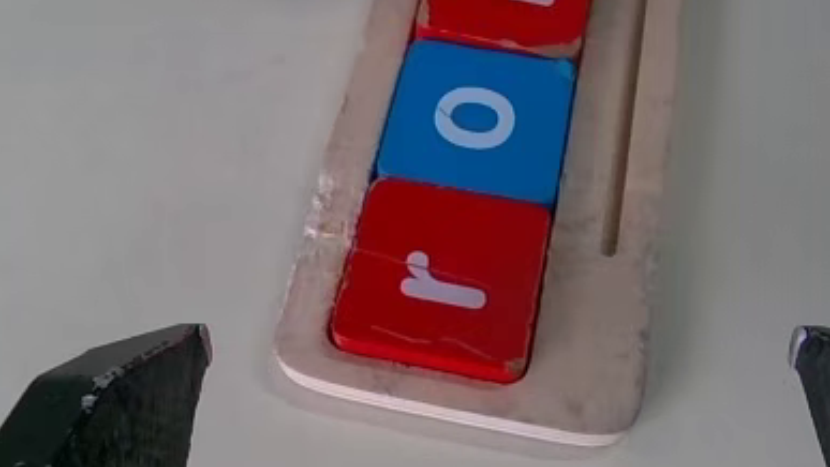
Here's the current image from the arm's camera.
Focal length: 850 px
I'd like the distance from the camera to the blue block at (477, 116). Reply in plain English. In camera coordinates, the blue block at (477, 116) has a depth of 146 millimetres.
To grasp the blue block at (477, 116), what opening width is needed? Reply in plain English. The real width of the blue block at (477, 116) is roughly 30 millimetres.
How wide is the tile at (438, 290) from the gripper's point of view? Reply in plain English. Side to side, the width of the tile at (438, 290) is about 30 millimetres.
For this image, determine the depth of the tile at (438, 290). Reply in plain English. The tile at (438, 290) is at a depth of 132 millimetres.
